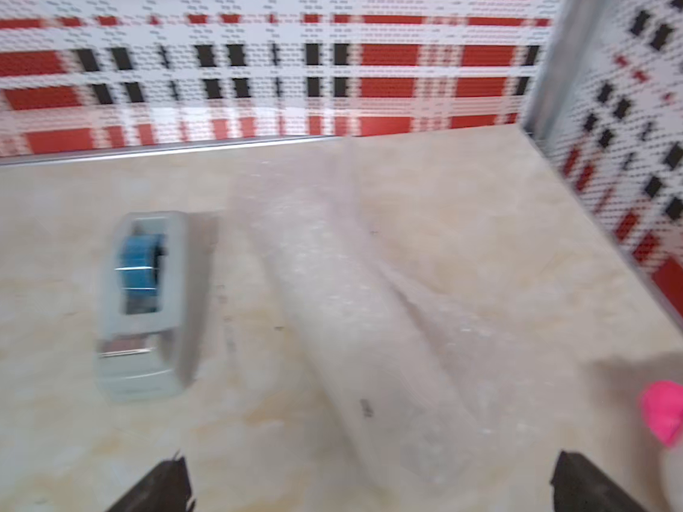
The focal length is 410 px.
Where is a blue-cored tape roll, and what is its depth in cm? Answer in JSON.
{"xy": [139, 260], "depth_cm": 26.3}
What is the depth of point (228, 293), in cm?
32.2
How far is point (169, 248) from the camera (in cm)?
28.2
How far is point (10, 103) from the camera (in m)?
0.409
